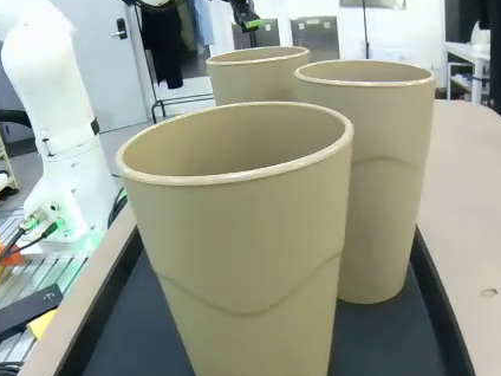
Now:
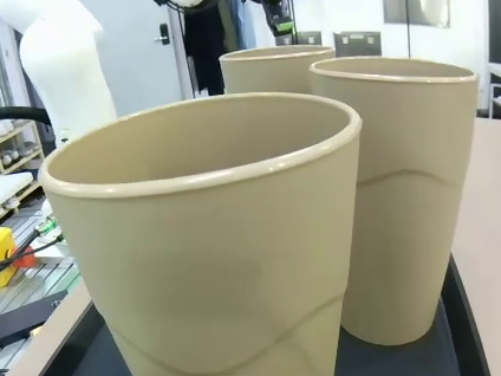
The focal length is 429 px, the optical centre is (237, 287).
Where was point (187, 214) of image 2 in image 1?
[251, 195]
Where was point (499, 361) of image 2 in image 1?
[464, 312]
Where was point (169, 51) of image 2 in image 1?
[127, 45]
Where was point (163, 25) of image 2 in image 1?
[120, 20]
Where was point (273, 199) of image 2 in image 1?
[305, 184]
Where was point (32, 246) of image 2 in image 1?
[18, 244]
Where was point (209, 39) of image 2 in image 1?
[168, 32]
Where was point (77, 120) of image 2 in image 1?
[57, 120]
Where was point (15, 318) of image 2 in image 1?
[9, 314]
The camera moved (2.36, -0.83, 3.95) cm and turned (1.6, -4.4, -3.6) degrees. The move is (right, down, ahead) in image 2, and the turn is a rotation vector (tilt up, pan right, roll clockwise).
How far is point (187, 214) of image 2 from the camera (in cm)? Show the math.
Same point in image 1: (251, 195)
Lens distortion: small
With the camera's turn undone = (251, 195) rotated by (-1.6, 4.4, 3.6) degrees = (289, 209)
Disparity in x = 289 − 187 = 102 px
Pixels from centre = 289 − 237 = 52 px
Depth = (focal length × move right − pixels from centre × move ahead) / disparity = (429 × 2.36 − 52 × 3.95) / 102 = (1012.44 − 205.4) / 102 = 807.04 / 102 = 7.9 cm
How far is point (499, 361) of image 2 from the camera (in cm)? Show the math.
Same point in image 1: (464, 312)
Lens distortion: too large to triangulate
Depth ≈ 22.4 cm
